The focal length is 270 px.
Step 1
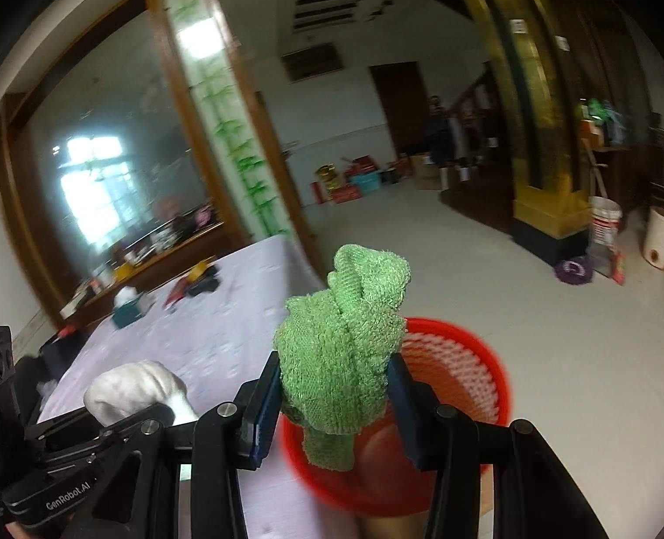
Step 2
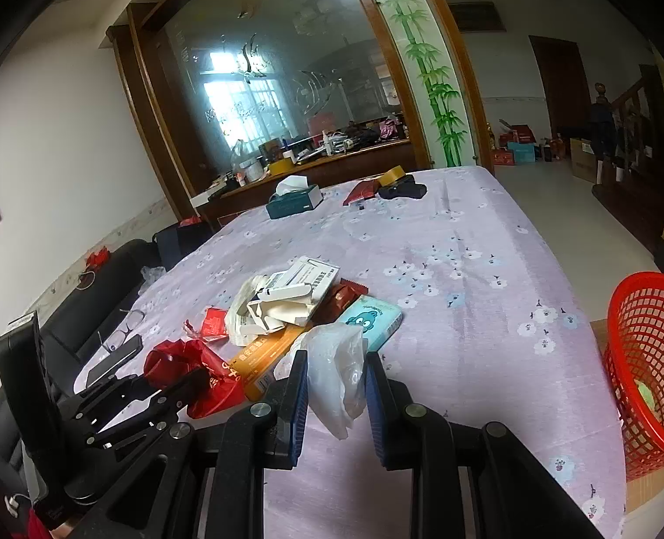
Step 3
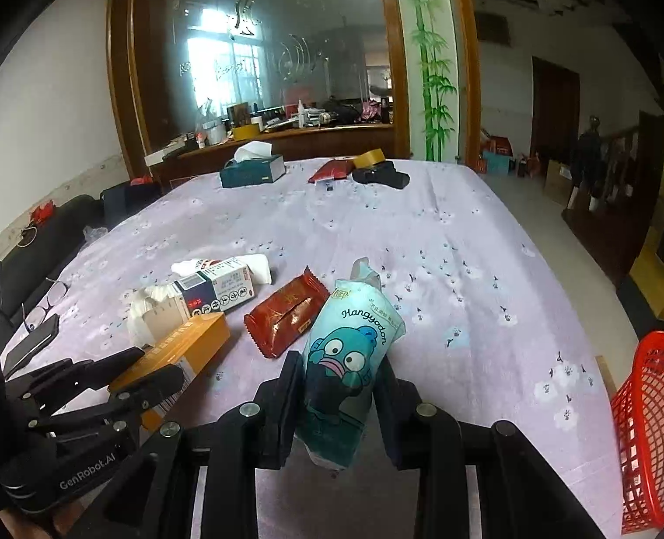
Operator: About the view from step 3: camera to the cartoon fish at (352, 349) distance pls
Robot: 10.2 cm
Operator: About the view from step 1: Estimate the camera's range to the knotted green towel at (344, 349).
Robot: 10.2 cm
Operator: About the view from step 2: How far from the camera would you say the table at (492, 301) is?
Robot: 23.9 cm
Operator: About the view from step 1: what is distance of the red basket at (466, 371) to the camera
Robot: 24.1 cm
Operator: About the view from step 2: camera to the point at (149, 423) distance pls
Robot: 11.4 cm
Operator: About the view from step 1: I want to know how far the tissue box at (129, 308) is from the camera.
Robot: 66.2 cm
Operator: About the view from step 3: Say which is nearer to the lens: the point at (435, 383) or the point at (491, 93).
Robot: The point at (435, 383)
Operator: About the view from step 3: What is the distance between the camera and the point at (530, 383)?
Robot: 14.0 cm
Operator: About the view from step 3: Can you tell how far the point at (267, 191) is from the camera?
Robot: 55.0 cm
